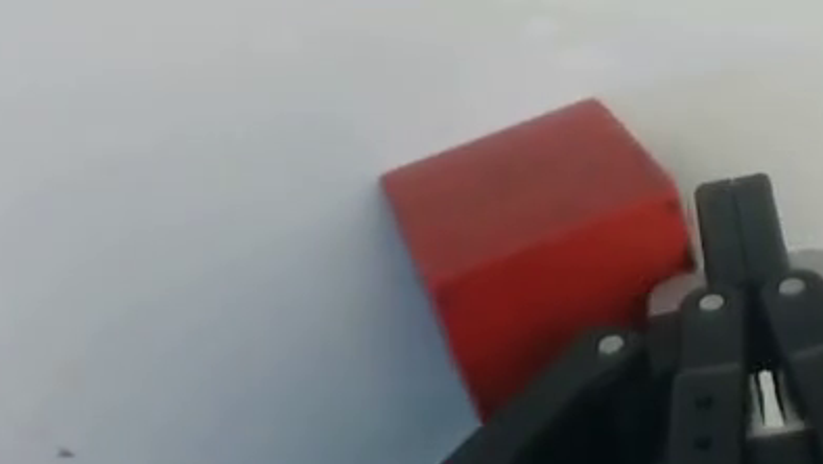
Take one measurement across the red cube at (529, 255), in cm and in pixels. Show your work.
Actual size ≈ 4.6 cm
Edges: (431, 297), (675, 193)
Size in pixels = √((675 − 431)² + (297 − 193)²) = 265 px
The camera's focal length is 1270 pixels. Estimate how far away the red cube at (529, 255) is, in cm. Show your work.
Distance = focal length × actual size ÷ size in pixels = 1270 × 4.6 ÷ 265 = 22.0 cm
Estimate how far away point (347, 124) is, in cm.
25.4
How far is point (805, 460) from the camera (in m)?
0.152
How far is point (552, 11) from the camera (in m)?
0.254
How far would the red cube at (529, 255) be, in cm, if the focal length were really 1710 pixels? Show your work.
Distance = focal length × actual size ÷ size in pixels = 1710 × 4.6 ÷ 265 = 29.7 cm
